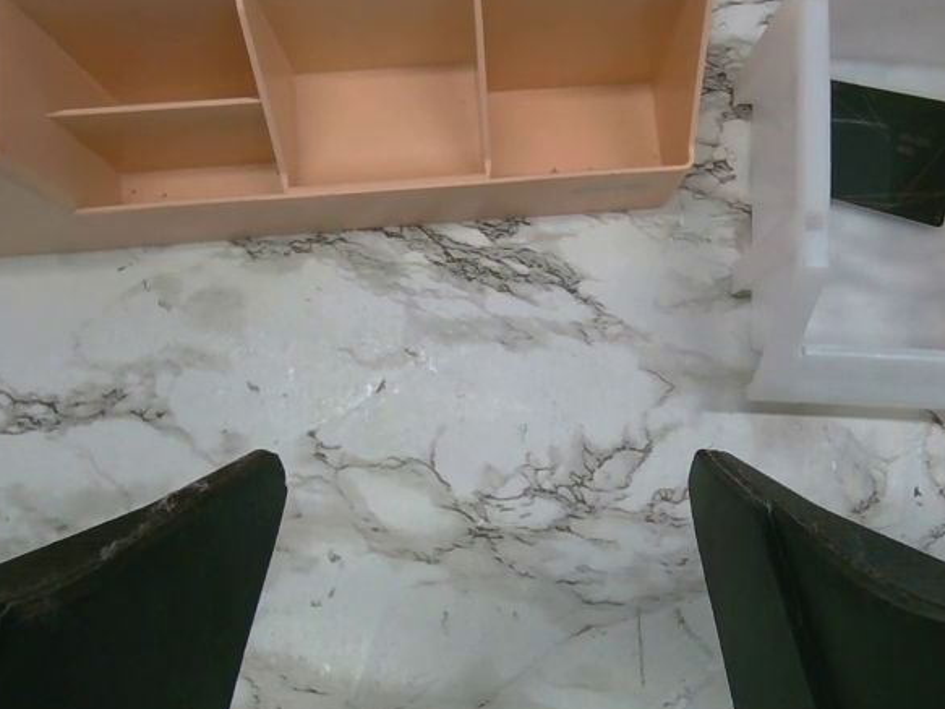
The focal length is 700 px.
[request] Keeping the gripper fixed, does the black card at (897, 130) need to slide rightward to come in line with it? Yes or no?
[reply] No
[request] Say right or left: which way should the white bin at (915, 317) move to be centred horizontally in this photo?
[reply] Left
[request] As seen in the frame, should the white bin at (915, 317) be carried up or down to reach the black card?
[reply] Up
